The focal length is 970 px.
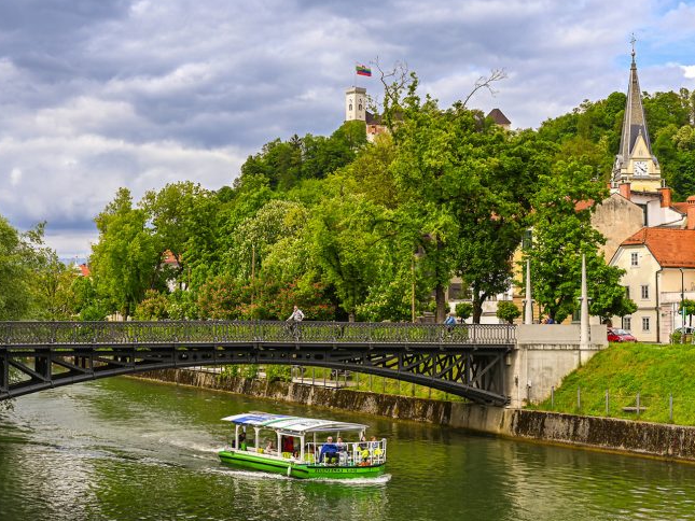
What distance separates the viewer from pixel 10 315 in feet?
178

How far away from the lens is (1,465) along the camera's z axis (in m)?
45.0

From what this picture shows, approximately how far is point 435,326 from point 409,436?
683cm

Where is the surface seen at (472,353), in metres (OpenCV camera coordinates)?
(7.66, 5.72, 59.75)

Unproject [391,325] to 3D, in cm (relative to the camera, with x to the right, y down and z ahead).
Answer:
(249, 369, 5493)

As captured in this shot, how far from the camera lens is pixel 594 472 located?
151ft

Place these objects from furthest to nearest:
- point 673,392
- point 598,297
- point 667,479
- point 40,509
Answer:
point 598,297
point 673,392
point 667,479
point 40,509

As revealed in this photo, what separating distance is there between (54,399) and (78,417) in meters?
13.9

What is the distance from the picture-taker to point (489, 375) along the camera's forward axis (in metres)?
61.7

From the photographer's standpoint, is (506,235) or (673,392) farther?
(506,235)

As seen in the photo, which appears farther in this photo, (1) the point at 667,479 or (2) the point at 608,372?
(2) the point at 608,372

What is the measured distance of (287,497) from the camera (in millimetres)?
41223

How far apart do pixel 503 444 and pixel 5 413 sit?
33.3m

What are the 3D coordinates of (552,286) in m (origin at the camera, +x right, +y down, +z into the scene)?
(13.52, 1.74, 64.56)

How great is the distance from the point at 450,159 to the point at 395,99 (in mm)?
6808

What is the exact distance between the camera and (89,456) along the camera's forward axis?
48.3 m

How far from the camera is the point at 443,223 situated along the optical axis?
64.4m

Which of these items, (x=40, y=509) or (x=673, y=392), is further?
(x=673, y=392)

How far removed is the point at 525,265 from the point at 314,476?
2649cm

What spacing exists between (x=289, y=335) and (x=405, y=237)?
17376 mm

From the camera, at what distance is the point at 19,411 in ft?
221

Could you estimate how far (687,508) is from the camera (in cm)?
3853

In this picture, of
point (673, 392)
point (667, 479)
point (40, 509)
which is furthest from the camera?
point (673, 392)
